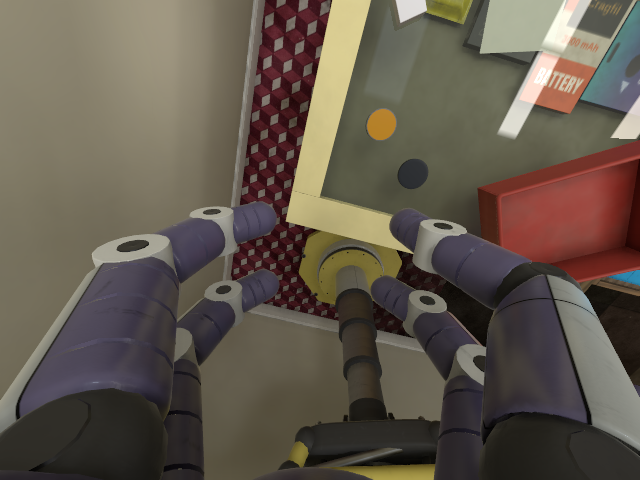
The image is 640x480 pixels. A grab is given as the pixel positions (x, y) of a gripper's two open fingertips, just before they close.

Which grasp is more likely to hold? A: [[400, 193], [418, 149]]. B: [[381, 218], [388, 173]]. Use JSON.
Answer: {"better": "A", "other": "finger_hits_object"}

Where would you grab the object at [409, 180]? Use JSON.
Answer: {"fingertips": [[396, 188], [420, 153]]}

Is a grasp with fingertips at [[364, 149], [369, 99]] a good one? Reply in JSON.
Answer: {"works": true}

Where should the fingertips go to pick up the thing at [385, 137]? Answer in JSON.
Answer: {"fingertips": [[376, 146], [378, 102]]}

